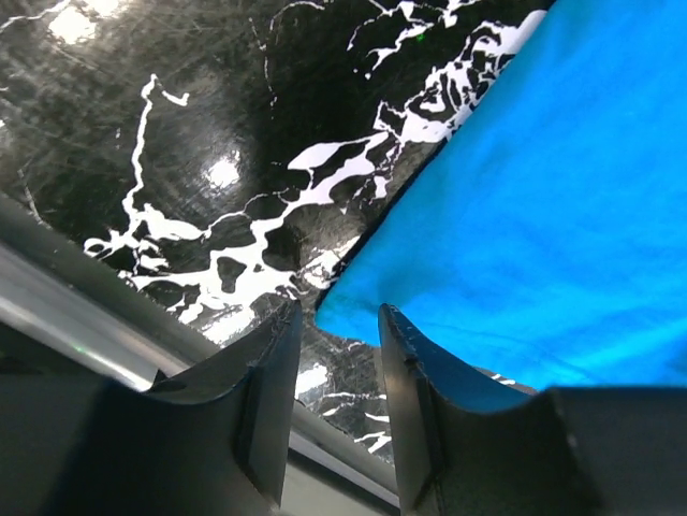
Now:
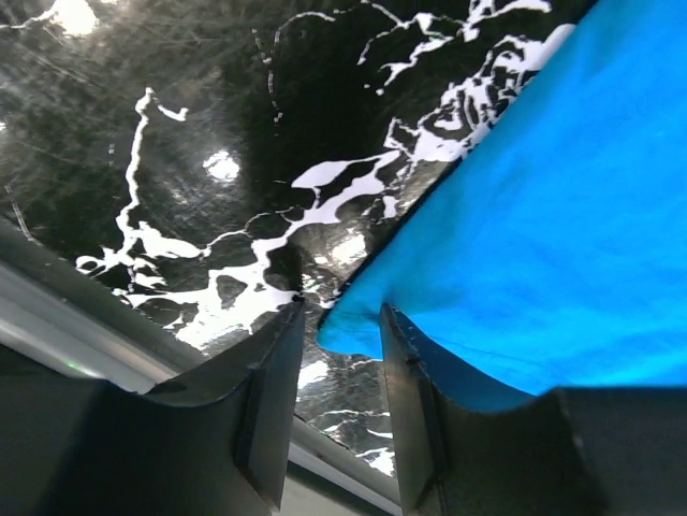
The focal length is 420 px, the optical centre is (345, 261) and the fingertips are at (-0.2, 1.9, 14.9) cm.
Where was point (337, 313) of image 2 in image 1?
[333, 295]
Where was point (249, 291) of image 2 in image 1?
[248, 272]
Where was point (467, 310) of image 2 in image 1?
[458, 289]
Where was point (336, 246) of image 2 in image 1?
[331, 226]
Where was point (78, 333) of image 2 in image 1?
[85, 319]
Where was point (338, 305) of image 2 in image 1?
[334, 287]
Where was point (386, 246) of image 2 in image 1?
[379, 226]
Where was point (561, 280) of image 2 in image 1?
[545, 257]
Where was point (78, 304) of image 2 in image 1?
[84, 291]
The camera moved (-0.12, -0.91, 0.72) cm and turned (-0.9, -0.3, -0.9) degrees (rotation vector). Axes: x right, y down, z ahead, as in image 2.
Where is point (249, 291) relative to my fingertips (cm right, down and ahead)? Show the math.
Same point in image 1: (248, 272)
Lens distortion: small
Corrected for the turn = (248, 272) rotated by (0.9, 0.3, 0.9) degrees = (250, 264)
Disparity in y = 264 − 291 = -27 px
Pixels from centre = 264 − 261 = 3 px
Depth = (focal length × move down − pixels from centre × move ahead) / disparity = (420 × (-0.91) − 3 × 0.72) / (-27) = (-382.2 − 2.16) / (-27) = -384.36 / (-27) = 14.2 cm
Right of the camera = (x − centre x) × depth / focal length = (249 − 345) × 14.2 / 420 = -3.2 cm
Down from the camera = (y − centre y) × depth / focal length = (291 − 261) × 14.2 / 420 = 1.0 cm
Offset = (right, down, depth) − fingertips = (-3.2, 1.0, 14.2) − (-0.2, 1.9, 14.9) = (-3.0, -0.9, -0.7) cm
Between the fingers? maybe
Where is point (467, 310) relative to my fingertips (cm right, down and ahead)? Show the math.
Same point in image 1: (458, 289)
Lens distortion: small
Corrected for the turn = (458, 289) rotated by (0.9, 0.3, 0.9) degrees = (460, 284)
Disparity in y = 284 − 310 = -26 px
Pixels from centre = 284 − 261 = 23 px
Depth = (focal length × move down − pixels from centre × move ahead) / disparity = (420 × (-0.91) − 23 × 0.72) / (-26) = (-382.2 − 16.56) / (-26) = -398.76 / (-26) = 15.3 cm
Right of the camera = (x − centre x) × depth / focal length = (467 − 345) × 15.3 / 420 = 4.4 cm
Down from the camera = (y − centre y) × depth / focal length = (310 − 261) × 15.3 / 420 = 1.8 cm
Offset = (right, down, depth) − fingertips = (4.4, 1.8, 15.3) − (-0.2, 1.9, 14.9) = (4.6, -0.1, 0.4) cm
Between the fingers? maybe
